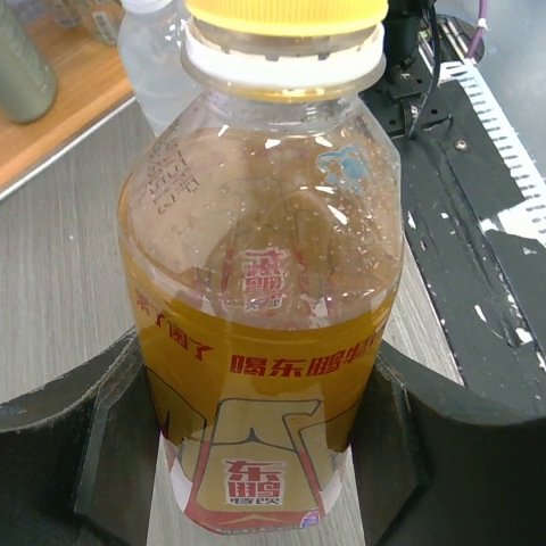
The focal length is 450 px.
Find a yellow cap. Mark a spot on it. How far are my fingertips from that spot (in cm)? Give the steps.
Where the fingertips would meet: pixel (254, 330), depth ≈ 14.9 cm
Yellow cap: pixel (270, 17), depth ≈ 6.0 cm
Ahead = object depth - fingertip depth = 6.0 - 14.9 = -8.9 cm
Right of the fingertips ≈ 0.4 cm
Down from the fingertips ≈ -5.3 cm
Straight-line distance = √(ahead² + right² + down²) = √((-8.9)² + 0.4² + (-5.3)²) = 10.4 cm
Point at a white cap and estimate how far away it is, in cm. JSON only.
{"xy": [253, 71], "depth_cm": 6.5}
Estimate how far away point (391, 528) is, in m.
0.09
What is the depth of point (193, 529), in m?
0.30
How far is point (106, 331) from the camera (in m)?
0.37
